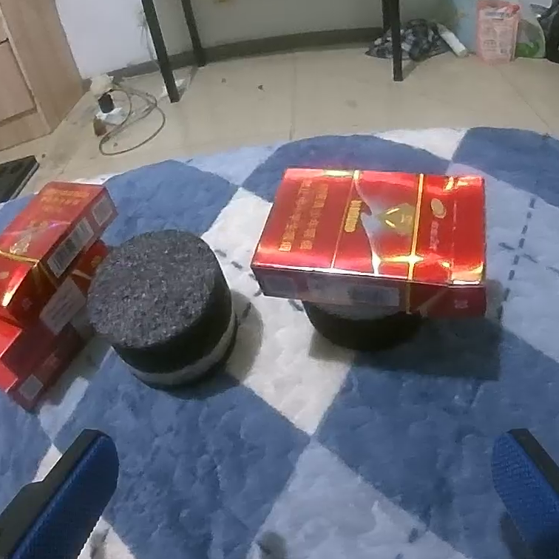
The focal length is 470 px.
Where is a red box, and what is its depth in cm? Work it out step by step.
Location: (378, 239)
Edge pixels: (260, 237), (485, 247)
Span in the image = √((485 − 260)² + (247 − 237)²) = 225 px
Actual span ≈ 9.2 cm
Depth = focal length × actual span / span in the image = 470 × 9.2 / 225 = 19.2 cm
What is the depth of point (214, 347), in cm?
23.7
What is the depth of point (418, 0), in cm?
164.3
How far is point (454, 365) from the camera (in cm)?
22.9
